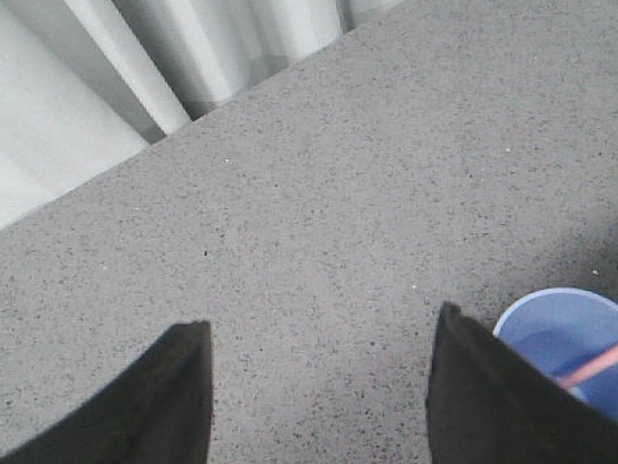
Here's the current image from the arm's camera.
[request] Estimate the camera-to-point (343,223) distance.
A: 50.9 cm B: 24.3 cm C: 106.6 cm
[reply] A
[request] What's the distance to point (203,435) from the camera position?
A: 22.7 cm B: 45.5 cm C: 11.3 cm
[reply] C
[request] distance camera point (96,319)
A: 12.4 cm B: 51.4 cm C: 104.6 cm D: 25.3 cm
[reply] B
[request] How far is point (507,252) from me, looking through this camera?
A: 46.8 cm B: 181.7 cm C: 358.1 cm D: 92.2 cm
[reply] A
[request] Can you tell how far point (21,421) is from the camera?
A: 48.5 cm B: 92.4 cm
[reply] A
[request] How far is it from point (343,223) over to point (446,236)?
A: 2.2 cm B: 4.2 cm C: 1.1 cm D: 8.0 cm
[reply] D
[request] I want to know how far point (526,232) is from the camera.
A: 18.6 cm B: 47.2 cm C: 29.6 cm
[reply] B
